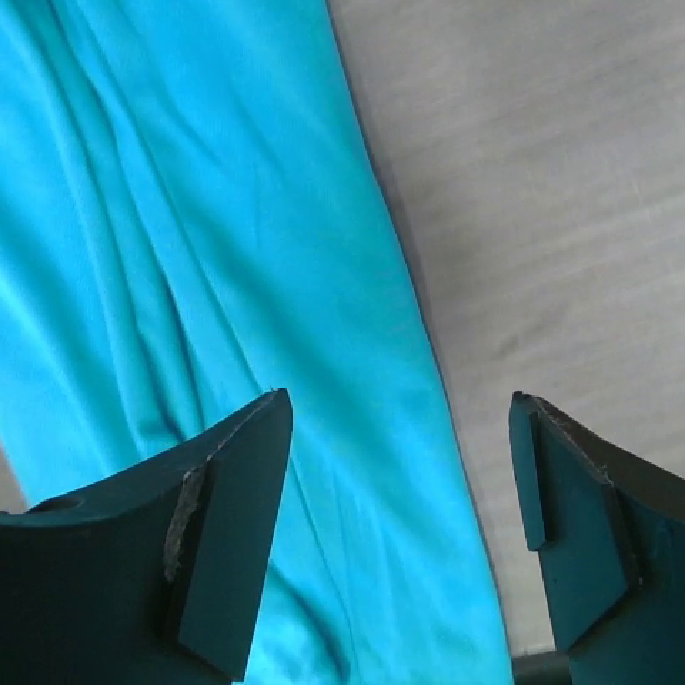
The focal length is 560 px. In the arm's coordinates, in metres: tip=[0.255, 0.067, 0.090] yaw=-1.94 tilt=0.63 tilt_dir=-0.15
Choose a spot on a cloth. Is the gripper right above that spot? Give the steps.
Cloth: at (176, 250)
Where the gripper would land: (435, 337)
Offset right in the picture ≈ -0.103 m
Offset up in the picture ≈ 0.033 m
Picture right, in the arm's axes = (cos(yaw), sin(yaw)) = (cos(-1.94), sin(-1.94)) = (-0.361, -0.933)
Picture up, in the arm's axes = (-sin(yaw), cos(yaw)) = (0.933, -0.361)
Move = offset right · picture right + offset up · picture up = -0.103 · (-0.361, -0.933) + 0.033 · (0.933, -0.361) = (0.068, 0.084) m
New position = tip + move = (0.255, 0.067) + (0.068, 0.084) = (0.323, 0.151) m
Length of the move = √(0.068² + 0.084²) = 0.108 m
Lined up (within 0.02 m)? 0.108 ≥ 0.02, so no
